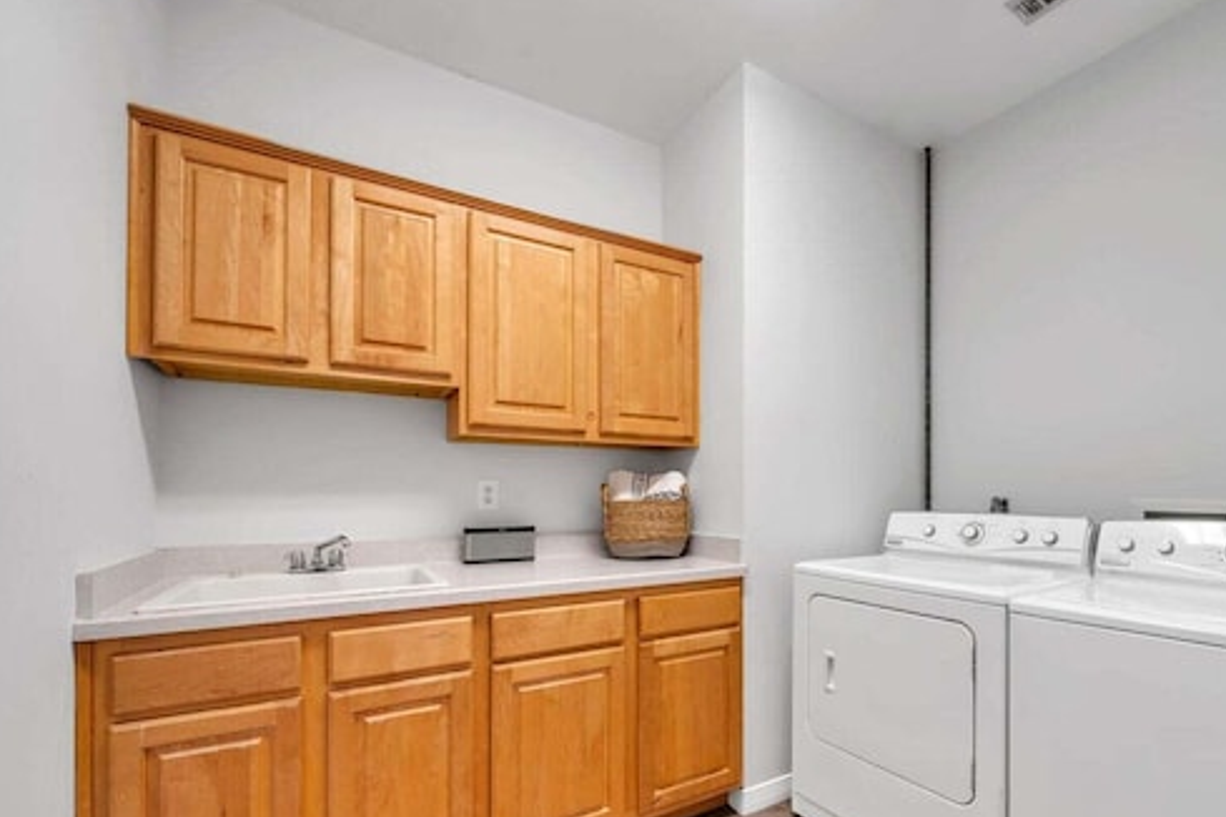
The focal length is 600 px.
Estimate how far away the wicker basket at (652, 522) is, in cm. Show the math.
Edges: (601, 522), (692, 522)
Physical span ≈ 33.7 cm
Span in the image = 692 − 601 = 91 px
Depth = focal length × physical span / span in the image = 600 × 33.7 / 91 = 222.2 cm
